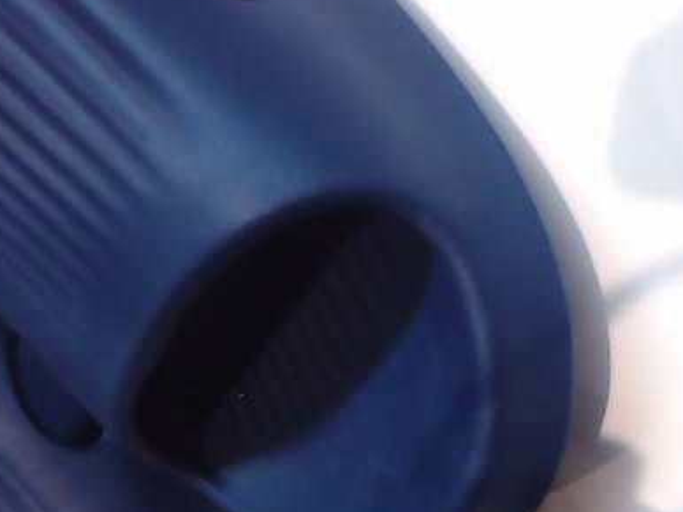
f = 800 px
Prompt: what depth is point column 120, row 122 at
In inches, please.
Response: approx. 4.7 inches

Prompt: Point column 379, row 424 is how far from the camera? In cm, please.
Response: approx. 13.4 centimeters

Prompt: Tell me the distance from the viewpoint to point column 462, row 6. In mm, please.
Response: approx. 138 millimeters

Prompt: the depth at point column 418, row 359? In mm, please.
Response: approx. 125 millimeters

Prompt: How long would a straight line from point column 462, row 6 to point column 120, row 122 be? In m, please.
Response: approx. 0.060 meters

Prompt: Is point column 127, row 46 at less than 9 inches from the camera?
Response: yes

